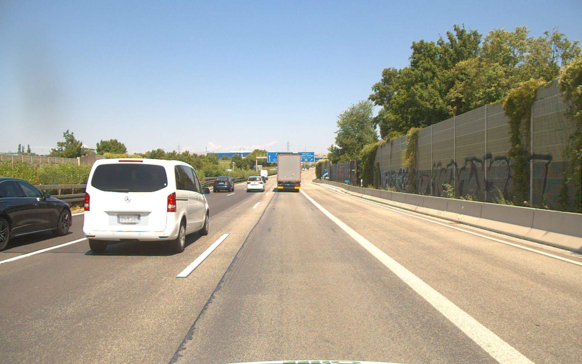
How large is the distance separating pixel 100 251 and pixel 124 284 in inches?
77.8

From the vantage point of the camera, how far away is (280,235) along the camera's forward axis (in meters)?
13.1

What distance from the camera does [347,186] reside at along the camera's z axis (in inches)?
2133

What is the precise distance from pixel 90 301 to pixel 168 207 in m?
3.00

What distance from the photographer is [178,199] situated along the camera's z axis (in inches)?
378

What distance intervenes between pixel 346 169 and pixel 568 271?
56.7 m

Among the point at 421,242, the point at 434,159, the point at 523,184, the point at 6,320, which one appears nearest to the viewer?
the point at 6,320

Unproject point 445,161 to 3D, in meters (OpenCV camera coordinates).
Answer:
(8.23, -0.94, 26.97)

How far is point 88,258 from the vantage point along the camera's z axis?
30.2ft

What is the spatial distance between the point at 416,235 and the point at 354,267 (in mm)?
5569

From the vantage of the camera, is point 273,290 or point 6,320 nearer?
point 6,320

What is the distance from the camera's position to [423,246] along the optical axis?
11362 mm

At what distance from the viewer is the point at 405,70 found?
3894cm

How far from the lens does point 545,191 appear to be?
16559 mm

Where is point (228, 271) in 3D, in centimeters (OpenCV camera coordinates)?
(-112, 144, 808)

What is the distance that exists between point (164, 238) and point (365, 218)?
11889 millimetres

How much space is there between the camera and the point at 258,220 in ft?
58.5

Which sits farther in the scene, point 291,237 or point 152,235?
point 291,237

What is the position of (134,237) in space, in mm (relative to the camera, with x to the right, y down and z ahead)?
(-2618, 908, 7950)

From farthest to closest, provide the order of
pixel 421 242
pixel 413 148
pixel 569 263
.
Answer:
1. pixel 413 148
2. pixel 421 242
3. pixel 569 263

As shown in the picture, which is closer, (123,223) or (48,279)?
(48,279)

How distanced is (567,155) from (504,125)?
497 centimetres

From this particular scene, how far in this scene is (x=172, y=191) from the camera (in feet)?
30.0
